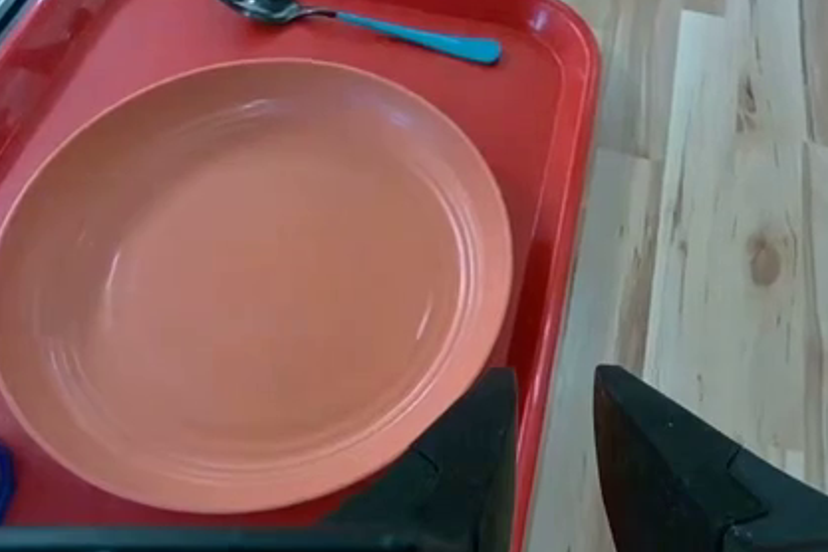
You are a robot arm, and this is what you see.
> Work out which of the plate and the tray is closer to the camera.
The plate.
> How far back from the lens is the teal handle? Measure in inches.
About 16.8 inches.
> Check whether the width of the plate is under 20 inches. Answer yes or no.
Yes.
